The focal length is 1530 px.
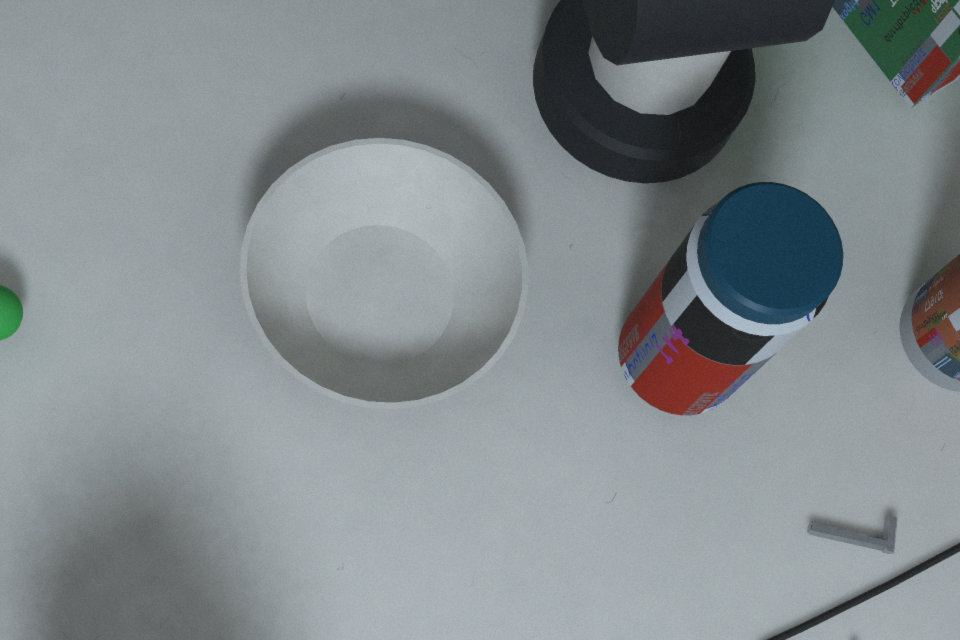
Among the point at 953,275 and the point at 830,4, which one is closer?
the point at 830,4

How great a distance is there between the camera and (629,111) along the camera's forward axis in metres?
0.744

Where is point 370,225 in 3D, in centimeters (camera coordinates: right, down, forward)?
(-5.3, -4.6, 73.9)

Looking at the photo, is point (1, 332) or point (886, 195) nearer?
point (1, 332)

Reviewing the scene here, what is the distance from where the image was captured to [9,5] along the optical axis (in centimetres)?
75.4

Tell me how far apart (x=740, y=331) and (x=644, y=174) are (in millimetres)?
165

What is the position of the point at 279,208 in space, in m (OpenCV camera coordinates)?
(-0.093, -0.052, 0.710)

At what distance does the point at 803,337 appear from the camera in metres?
0.757

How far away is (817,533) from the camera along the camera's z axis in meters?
0.721

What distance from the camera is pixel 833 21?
820 mm

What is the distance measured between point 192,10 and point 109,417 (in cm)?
21.4

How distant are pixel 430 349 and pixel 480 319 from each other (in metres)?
0.028

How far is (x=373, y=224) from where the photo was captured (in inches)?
29.10

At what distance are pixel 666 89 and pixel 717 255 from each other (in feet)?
0.483

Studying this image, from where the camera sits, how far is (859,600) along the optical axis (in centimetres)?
71.4

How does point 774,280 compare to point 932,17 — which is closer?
point 774,280

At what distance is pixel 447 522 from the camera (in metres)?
0.702
